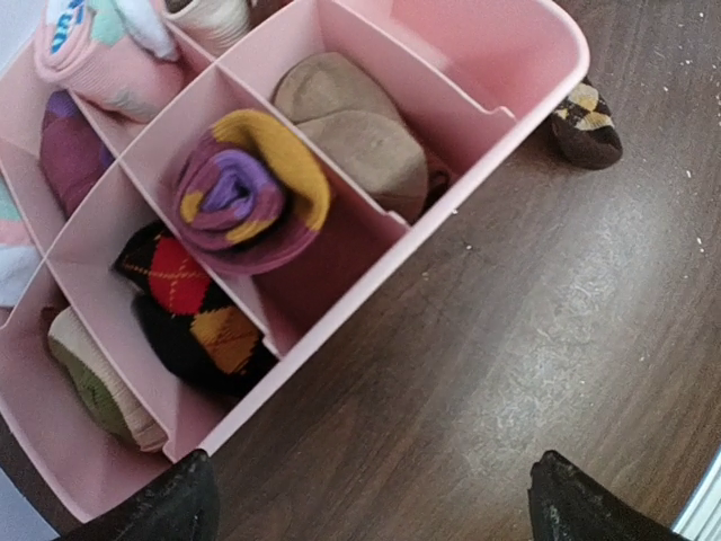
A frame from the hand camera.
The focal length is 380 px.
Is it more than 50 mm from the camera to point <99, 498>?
yes

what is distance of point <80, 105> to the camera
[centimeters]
13.5 cm

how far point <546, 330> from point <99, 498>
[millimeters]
243 mm

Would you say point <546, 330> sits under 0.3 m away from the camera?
yes

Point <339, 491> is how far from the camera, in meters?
0.192 m

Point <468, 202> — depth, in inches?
8.0 in

